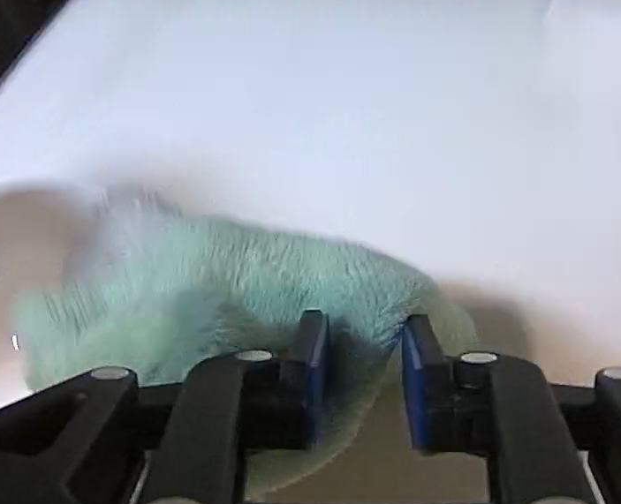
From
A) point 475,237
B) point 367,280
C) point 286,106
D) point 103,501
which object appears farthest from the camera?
point 286,106

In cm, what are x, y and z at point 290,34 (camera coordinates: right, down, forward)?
(-1.5, -14.0, 41.1)

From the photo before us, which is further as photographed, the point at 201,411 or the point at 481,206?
the point at 481,206

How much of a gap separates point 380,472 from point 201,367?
0.153m

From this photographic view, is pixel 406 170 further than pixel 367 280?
Yes

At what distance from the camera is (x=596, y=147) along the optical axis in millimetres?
307

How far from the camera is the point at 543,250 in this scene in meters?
0.277

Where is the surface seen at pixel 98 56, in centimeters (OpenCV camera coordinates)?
(-15.6, -13.7, 44.2)

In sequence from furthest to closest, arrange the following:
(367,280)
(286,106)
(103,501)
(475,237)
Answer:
(286,106), (475,237), (367,280), (103,501)

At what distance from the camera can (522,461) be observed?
0.227ft

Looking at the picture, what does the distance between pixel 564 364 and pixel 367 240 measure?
10.6 cm

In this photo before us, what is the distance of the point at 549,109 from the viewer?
1.082 ft

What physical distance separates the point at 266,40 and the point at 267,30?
1.0 cm

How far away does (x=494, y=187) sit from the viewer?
0.304m

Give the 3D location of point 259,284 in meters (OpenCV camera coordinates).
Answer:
(-0.012, 0.007, 0.148)

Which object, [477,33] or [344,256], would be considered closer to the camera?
[344,256]

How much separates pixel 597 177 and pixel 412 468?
16.8 cm

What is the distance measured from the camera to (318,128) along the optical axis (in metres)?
0.352

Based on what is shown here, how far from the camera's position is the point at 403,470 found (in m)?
0.229

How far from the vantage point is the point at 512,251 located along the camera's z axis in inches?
11.04

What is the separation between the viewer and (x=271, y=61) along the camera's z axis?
397 millimetres

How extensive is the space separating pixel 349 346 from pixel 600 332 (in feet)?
0.528

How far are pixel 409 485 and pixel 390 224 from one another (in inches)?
4.92
